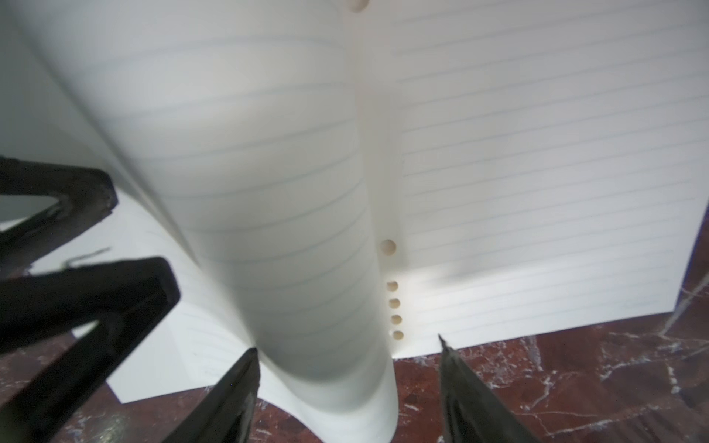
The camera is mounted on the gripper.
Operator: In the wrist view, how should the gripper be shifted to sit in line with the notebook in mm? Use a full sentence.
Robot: Getting the TCP in line with the notebook takes 15 mm right and 57 mm up.
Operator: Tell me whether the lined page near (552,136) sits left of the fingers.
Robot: No
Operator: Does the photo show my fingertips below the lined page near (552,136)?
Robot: Yes.
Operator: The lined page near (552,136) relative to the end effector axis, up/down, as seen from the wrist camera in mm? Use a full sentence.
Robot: The gripper's vertical error to the lined page near (552,136), expressed in its own frame, is 71 mm up.
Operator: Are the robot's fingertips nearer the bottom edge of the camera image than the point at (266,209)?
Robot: Yes.
